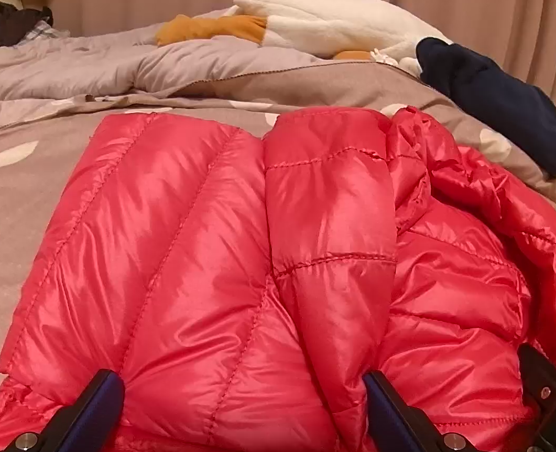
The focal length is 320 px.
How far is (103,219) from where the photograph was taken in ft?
0.363

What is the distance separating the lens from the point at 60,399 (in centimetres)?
7.7

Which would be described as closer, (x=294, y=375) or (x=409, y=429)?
(x=409, y=429)

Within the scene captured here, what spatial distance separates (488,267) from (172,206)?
13.2 cm

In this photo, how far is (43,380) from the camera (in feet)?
0.253

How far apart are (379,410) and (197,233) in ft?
0.280

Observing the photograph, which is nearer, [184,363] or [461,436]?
[461,436]

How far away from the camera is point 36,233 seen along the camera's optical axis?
17.2 cm

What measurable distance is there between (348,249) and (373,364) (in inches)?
1.53

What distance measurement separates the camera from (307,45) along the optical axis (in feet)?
1.779

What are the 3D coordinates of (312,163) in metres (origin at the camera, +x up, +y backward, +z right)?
(0.025, -0.127, 0.014)

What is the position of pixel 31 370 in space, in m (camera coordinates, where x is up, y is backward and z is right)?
(-0.045, -0.077, -0.083)

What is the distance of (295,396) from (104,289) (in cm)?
7.2

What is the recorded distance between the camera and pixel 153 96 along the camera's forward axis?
40.8 cm

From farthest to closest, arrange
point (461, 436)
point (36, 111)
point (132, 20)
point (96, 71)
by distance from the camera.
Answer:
point (132, 20) > point (96, 71) > point (36, 111) > point (461, 436)

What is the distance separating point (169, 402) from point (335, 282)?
2.51 inches

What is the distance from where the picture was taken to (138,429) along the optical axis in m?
0.082

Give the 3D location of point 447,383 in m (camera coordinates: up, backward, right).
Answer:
(-0.048, -0.087, 0.057)

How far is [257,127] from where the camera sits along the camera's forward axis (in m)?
0.355

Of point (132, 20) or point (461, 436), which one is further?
point (132, 20)

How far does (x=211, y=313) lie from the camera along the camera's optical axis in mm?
99

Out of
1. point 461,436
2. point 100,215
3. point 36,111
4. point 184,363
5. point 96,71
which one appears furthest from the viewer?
point 96,71

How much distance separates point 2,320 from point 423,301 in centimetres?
19.2
